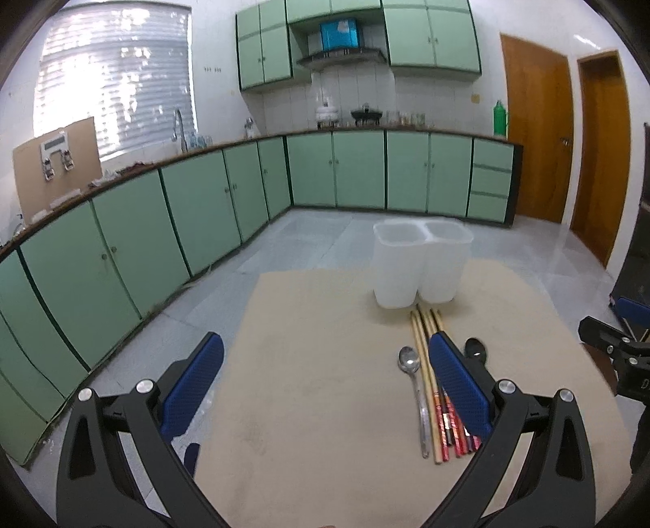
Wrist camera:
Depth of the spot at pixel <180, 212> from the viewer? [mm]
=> Depth: 1206 millimetres.
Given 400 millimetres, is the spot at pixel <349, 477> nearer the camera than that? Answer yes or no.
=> yes
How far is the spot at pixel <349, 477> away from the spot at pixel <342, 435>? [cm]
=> About 5.0 centimetres, straight-line.
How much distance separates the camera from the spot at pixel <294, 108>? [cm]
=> Depth: 239.8 centimetres.
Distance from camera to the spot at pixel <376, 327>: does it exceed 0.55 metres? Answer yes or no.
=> no
